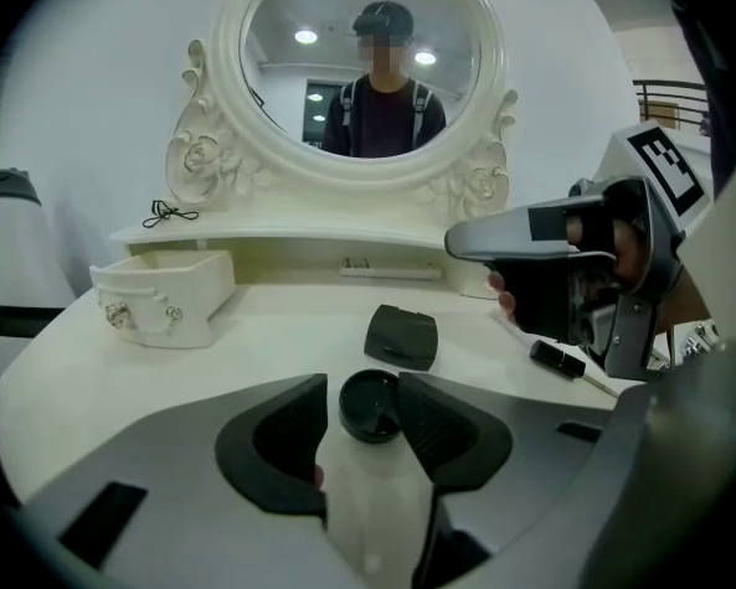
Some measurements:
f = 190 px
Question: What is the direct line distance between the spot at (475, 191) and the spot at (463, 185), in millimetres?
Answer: 28 millimetres

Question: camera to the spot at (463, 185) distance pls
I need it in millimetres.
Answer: 304 millimetres

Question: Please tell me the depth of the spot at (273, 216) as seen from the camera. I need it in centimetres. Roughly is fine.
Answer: 28 centimetres

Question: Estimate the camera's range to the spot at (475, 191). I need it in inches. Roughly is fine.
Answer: 12 inches

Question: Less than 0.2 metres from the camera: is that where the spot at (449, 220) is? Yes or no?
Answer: No

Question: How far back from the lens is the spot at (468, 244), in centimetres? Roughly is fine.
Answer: 11 centimetres

